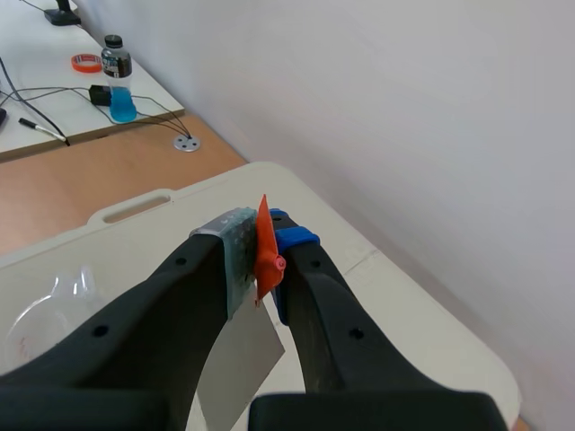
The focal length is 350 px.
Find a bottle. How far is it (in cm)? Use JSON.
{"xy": [117, 60], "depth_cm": 85.5}
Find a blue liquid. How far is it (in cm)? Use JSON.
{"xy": [122, 109], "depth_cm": 96.7}
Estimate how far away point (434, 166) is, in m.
0.587
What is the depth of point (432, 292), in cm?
69.5
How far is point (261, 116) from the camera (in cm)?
86.1
